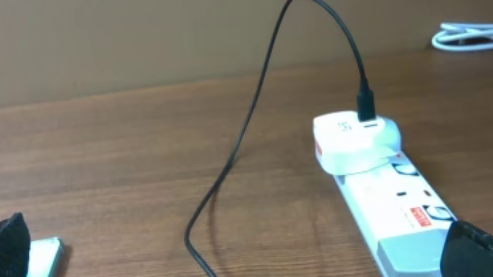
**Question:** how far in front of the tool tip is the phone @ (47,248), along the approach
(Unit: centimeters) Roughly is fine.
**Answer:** 19 cm

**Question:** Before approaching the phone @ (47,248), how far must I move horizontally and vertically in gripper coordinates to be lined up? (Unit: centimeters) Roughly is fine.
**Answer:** left: 16 cm, down: 20 cm

